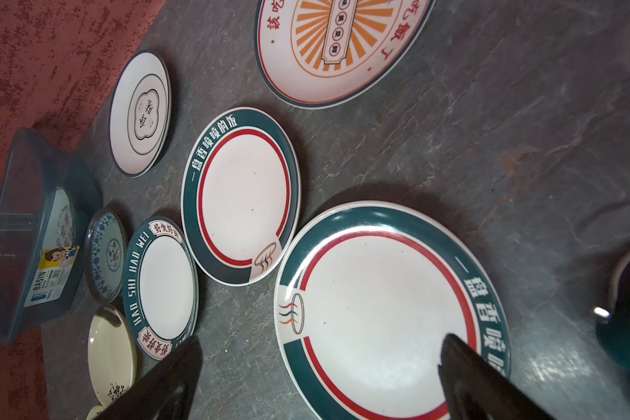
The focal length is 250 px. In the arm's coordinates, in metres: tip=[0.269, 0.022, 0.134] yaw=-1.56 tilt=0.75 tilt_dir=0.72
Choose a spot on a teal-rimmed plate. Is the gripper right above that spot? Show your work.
Teal-rimmed plate: at (383, 284)
Where the gripper would land: (391, 290)
Offset right in the picture ≈ -0.006 m
Offset up in the picture ≈ 0.004 m
Picture right, in the arm's axes = (cos(yaw), sin(yaw)) = (cos(-1.56), sin(-1.56)) = (0.011, -1.000)
Picture up, in the arm's axes = (-sin(yaw), cos(yaw)) = (1.000, 0.011)
Move = offset right × picture right + offset up × picture up = -0.006 × (0.011, -1.000) + 0.004 × (1.000, 0.011) = (0.004, 0.006) m
New position = tip + move = (0.269, 0.022) + (0.004, 0.006) = (0.273, 0.028) m
Distance to move = √(0.004² + 0.006²) = 0.007 m
Lined up (within 0.02 m)? 0.007 < 0.02, so yes
